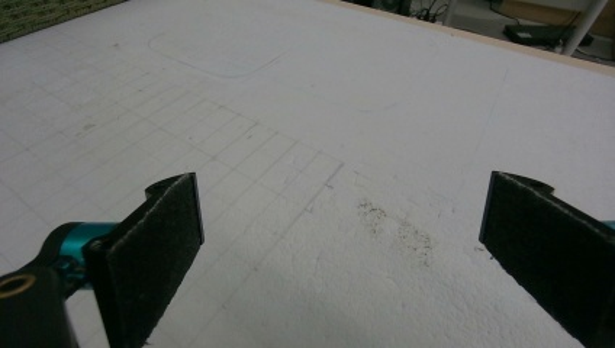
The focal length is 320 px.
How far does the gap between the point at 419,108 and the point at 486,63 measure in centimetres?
12.1

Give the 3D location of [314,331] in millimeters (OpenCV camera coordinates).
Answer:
(3, 73, 146)

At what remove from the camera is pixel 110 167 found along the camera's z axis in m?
0.21

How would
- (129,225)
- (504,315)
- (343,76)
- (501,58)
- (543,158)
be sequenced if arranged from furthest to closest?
(501,58) > (343,76) > (543,158) > (504,315) > (129,225)

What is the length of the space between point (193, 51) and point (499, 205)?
0.33 metres

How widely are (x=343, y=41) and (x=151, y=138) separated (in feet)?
0.76

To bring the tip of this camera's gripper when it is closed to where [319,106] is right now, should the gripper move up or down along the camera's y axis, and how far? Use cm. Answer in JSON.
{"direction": "up", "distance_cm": 6.3}

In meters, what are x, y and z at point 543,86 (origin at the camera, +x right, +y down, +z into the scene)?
(0.223, -0.082, 0.295)

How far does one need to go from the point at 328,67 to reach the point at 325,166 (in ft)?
0.45

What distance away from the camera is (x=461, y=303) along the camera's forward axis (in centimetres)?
15.5

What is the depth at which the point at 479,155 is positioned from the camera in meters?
0.23

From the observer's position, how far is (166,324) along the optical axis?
146mm

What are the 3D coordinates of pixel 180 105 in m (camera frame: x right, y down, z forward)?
(-0.107, -0.058, 0.266)

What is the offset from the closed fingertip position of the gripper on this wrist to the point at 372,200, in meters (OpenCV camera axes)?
(0.032, 0.011, 0.086)

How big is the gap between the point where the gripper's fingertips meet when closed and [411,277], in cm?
8.4

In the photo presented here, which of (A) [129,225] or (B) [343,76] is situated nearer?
(A) [129,225]

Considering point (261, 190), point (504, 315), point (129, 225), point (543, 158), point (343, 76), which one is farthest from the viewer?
point (343, 76)

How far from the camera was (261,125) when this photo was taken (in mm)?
248

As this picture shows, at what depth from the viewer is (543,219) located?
0.07 meters

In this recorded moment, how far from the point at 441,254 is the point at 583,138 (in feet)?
0.57

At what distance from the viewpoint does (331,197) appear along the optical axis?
19.9cm

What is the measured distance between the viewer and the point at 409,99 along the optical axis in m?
0.28

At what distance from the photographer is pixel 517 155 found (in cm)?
22.9

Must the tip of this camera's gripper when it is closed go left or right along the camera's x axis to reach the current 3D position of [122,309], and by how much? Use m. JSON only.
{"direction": "left", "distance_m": 0.043}

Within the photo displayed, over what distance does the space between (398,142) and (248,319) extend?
6.28 inches

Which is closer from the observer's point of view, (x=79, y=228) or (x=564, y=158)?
(x=79, y=228)

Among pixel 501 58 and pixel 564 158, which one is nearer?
pixel 564 158
